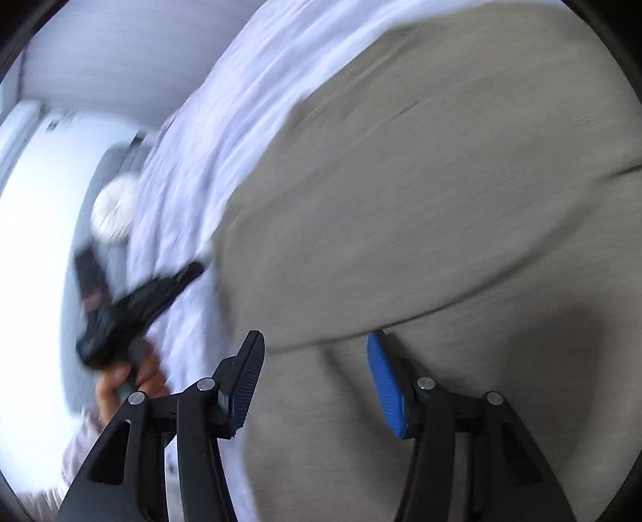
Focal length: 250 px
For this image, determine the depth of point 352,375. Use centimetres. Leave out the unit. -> 14.0
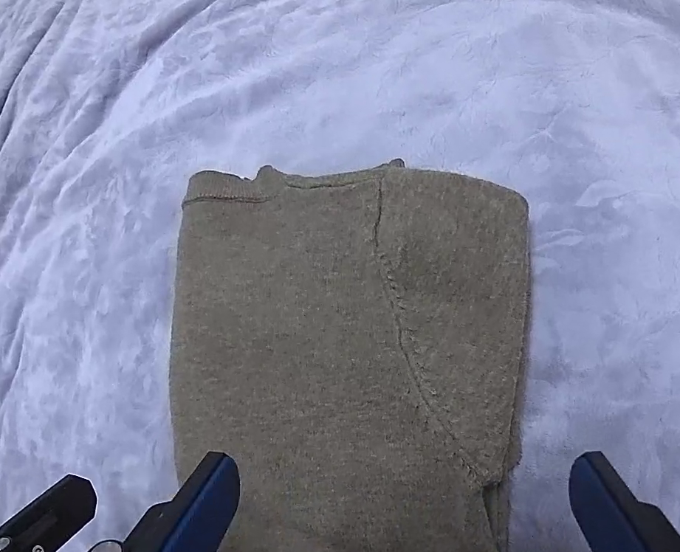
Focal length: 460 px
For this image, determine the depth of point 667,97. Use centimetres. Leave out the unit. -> 25.6
